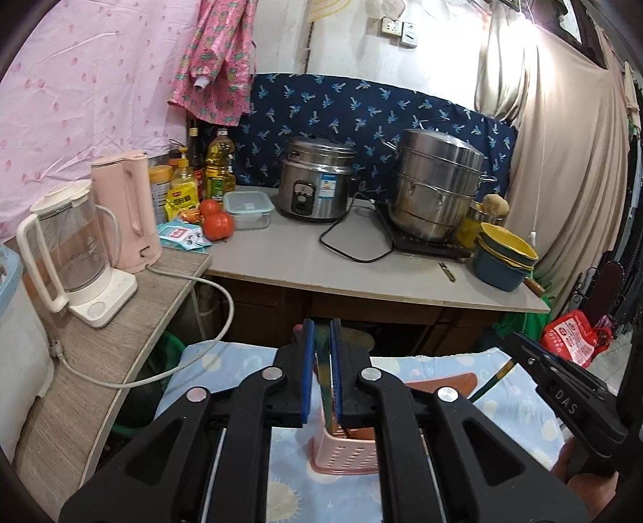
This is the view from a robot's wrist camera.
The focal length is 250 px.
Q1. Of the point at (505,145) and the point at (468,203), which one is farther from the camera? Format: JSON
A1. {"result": "point at (505,145)"}

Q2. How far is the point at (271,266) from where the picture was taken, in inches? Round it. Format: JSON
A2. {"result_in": 23}

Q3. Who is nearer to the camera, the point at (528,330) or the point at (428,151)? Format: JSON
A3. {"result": "point at (428,151)"}

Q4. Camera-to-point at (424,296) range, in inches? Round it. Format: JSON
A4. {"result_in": 22}

